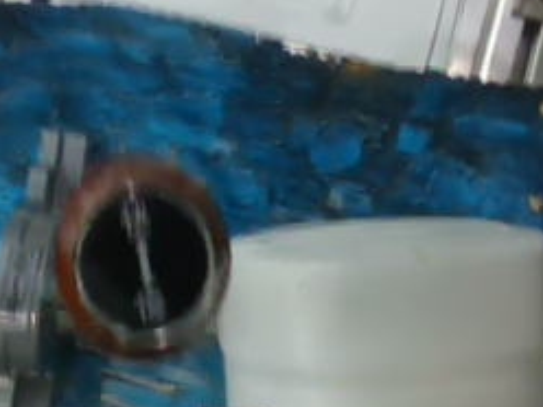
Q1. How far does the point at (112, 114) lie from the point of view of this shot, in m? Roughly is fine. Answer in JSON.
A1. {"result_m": 0.48}

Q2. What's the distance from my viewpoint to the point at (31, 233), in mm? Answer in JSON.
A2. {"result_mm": 395}

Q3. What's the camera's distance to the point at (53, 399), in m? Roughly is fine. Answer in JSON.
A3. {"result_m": 0.46}

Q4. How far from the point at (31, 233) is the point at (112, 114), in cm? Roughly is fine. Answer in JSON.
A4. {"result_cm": 10}

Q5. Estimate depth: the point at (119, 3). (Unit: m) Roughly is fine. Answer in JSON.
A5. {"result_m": 0.48}

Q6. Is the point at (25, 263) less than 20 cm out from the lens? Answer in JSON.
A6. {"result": false}

